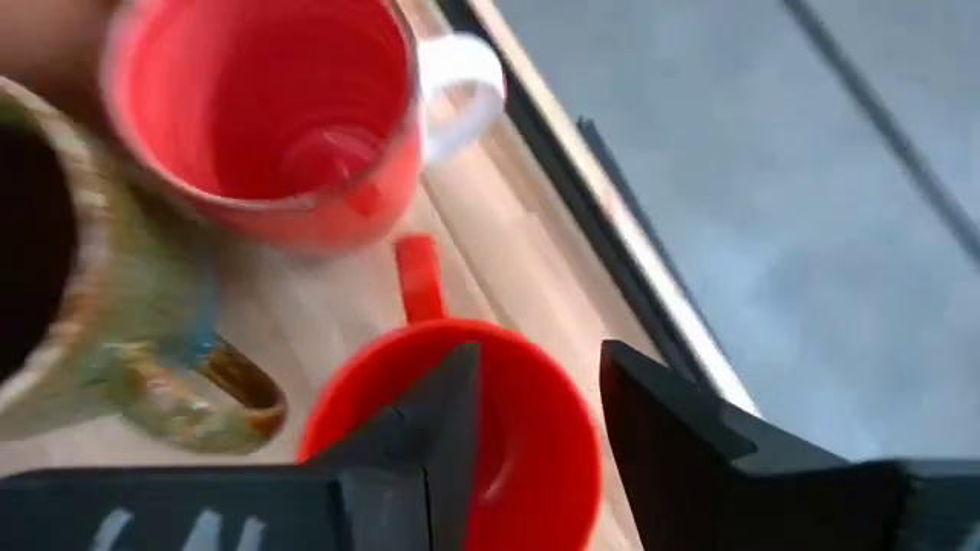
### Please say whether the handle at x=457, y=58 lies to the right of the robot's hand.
No

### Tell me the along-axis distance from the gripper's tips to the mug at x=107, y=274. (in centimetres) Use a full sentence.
Along the gripper's pointing direction, the mug at x=107, y=274 lies ahead of the fingertips by 1.8 cm.

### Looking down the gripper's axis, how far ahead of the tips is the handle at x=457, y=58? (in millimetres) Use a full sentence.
Counting only the direction the gripper points, the handle at x=457, y=58 is ahead of the jaw tips by 84 mm.

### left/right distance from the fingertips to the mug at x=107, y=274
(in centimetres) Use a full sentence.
I need to move sideways to line up with the mug at x=107, y=274, and the move is 10.8 cm to the left.

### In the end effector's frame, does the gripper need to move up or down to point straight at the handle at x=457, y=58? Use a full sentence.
In the gripper's frame, pointing straight at the handle at x=457, y=58 requires the gripper to move up.

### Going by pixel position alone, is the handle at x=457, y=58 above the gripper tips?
Yes.

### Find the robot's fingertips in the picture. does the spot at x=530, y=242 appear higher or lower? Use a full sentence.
In the picture, the spot at x=530, y=242 appears higher than the robot's fingertips.

